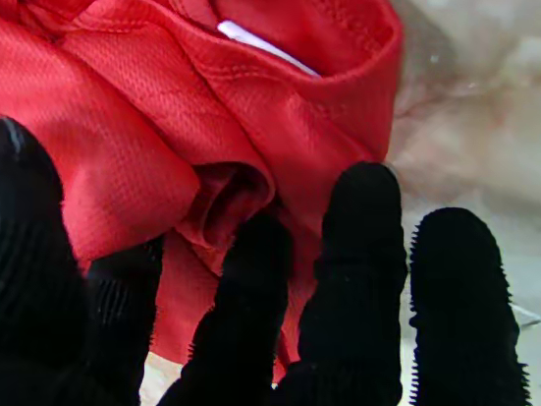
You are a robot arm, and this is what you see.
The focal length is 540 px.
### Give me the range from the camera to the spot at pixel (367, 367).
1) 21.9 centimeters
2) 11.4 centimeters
2

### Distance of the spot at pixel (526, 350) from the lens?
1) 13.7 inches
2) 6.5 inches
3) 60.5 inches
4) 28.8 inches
2

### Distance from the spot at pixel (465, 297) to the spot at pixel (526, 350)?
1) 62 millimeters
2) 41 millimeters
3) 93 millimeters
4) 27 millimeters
1

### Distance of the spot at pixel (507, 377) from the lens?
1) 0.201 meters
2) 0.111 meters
2

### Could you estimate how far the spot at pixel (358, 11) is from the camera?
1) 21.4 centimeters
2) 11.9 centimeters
2

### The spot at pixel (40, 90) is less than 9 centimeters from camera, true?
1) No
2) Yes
1

